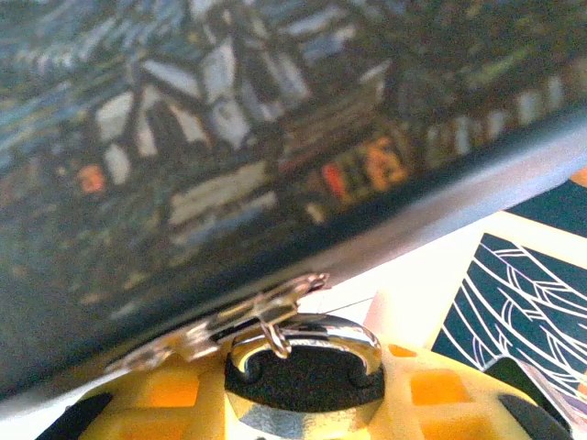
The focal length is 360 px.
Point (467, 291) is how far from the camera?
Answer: 60.4cm
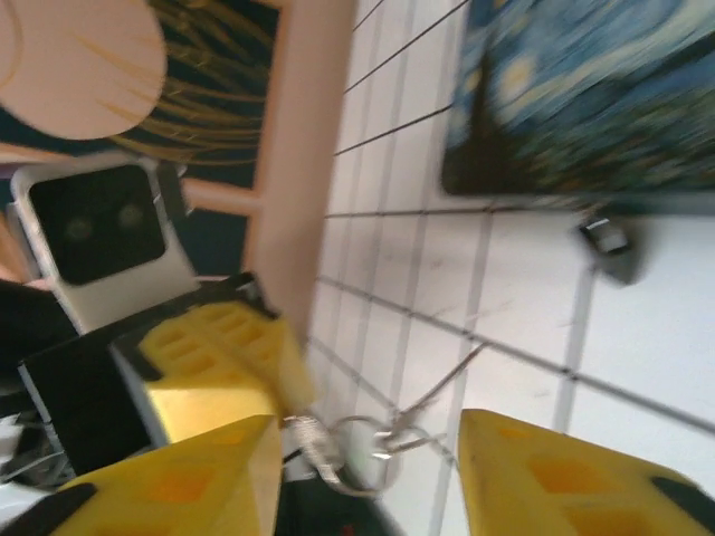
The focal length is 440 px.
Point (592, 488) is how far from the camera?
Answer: 6.5cm
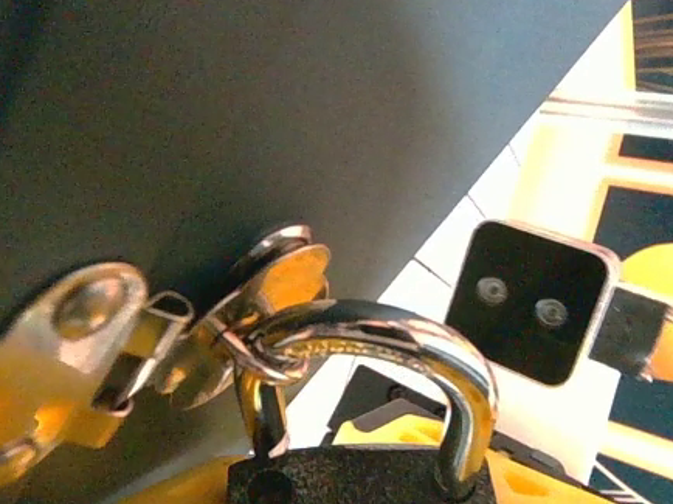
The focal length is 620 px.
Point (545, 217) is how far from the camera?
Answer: 87.1cm
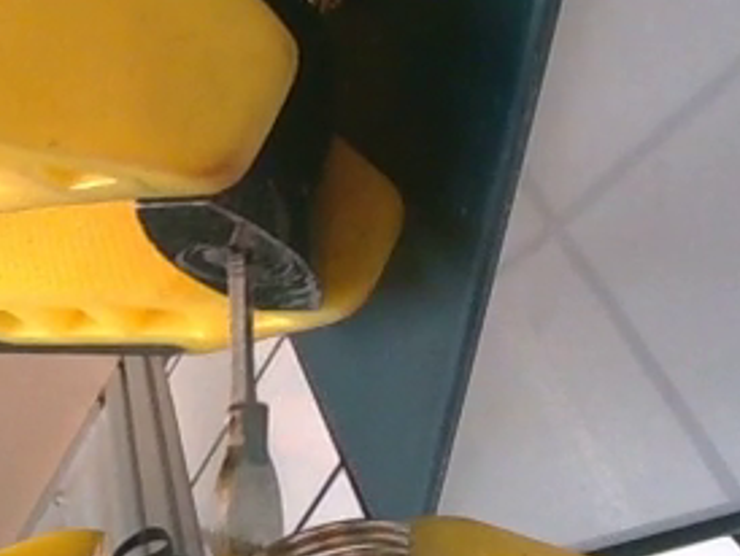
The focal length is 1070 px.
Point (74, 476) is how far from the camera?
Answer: 68.0cm
